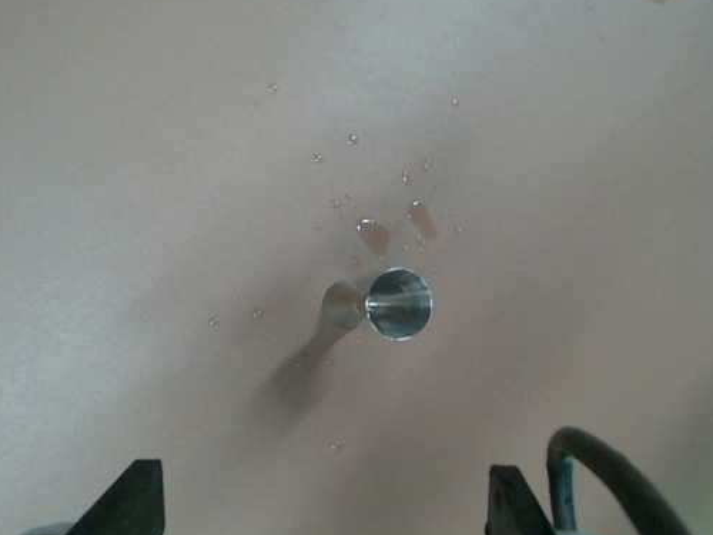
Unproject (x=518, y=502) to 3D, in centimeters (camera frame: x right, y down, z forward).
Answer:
(3.7, 5.4, 12.5)

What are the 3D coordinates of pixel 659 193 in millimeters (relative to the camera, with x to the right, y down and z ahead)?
(331, -81, 600)

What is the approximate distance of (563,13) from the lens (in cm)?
57.4

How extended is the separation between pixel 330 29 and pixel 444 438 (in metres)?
0.379

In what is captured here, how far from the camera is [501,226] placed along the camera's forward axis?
0.532m

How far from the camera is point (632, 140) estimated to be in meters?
0.592

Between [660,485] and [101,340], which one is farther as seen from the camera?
[660,485]

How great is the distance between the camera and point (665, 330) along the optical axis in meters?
0.590

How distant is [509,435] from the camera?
51.9cm

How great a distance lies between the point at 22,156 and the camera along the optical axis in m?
0.405

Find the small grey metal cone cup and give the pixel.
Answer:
(398, 304)

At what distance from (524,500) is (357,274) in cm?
36.0

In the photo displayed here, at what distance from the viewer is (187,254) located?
1.436 feet

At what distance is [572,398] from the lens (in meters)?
0.545

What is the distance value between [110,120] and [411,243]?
26.5 cm

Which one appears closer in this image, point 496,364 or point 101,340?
point 101,340

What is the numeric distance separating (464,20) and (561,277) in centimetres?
26.7

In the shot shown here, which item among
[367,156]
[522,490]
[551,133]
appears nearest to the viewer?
[522,490]
